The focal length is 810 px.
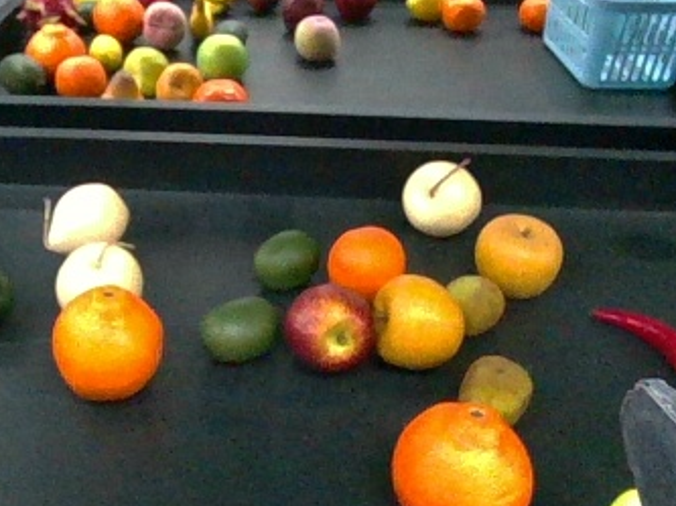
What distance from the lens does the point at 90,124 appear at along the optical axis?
3.645ft

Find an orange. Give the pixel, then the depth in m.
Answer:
[463, 472], 0.582 m

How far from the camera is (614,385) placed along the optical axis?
2.556 feet

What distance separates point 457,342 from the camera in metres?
0.76

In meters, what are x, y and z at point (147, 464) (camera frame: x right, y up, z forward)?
(-0.155, -0.171, 0.645)

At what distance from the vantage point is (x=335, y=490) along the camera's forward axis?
642 mm

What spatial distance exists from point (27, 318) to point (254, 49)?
2.938 feet

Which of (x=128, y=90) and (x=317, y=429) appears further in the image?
(x=128, y=90)

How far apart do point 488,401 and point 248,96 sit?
729 millimetres

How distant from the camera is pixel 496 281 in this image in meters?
0.88

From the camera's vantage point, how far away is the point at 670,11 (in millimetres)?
1427

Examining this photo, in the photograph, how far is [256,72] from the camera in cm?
143.8

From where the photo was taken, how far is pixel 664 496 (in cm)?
10.0

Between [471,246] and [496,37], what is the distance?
833mm

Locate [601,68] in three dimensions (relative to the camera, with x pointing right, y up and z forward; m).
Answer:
(0.450, 0.320, 1.459)

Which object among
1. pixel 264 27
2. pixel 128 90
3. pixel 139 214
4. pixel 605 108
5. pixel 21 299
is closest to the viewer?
pixel 21 299

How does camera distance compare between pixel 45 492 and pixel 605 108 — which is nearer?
pixel 45 492

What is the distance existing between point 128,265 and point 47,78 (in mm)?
659
